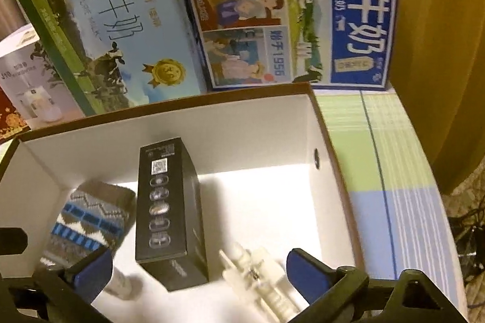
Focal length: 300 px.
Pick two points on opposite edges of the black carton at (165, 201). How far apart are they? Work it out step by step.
True size ≈ 14.5 cm
Endpoints: (159, 142), (174, 290)
Size in the image = √((174 - 159)² + (290 - 142)²) = 149 px
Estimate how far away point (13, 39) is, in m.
0.383
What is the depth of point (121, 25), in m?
0.337
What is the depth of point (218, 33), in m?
0.378
